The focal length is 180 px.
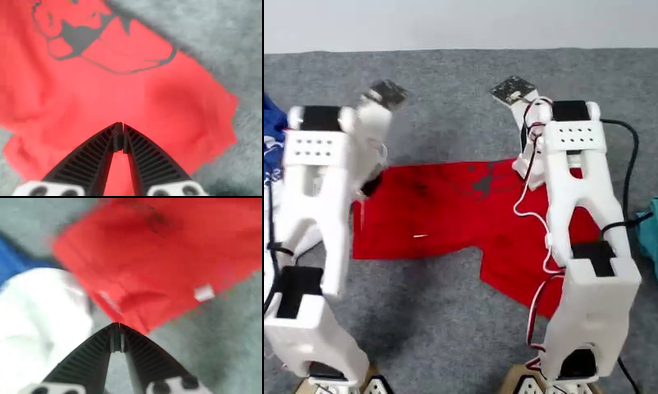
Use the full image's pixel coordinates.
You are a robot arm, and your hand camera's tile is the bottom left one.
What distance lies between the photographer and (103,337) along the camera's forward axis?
0.115 m

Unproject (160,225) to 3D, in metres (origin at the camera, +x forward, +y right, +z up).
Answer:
(0.177, 0.029, 0.068)

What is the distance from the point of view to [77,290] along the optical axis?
182 mm

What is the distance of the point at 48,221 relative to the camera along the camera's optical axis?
180 millimetres

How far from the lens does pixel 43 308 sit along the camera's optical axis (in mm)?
184

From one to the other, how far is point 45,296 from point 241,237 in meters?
0.196

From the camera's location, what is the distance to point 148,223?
0.176 meters

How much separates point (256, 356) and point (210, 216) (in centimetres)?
17.8

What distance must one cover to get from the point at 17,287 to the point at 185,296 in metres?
0.163

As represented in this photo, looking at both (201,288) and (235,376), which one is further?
(235,376)

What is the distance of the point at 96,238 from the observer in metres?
0.174

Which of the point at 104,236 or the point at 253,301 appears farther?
the point at 253,301

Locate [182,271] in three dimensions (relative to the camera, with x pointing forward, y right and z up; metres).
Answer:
(0.184, 0.051, 0.025)

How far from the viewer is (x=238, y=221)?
0.563 ft

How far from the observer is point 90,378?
82 millimetres

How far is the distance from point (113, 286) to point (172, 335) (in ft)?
0.308

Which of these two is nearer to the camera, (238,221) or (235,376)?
(238,221)
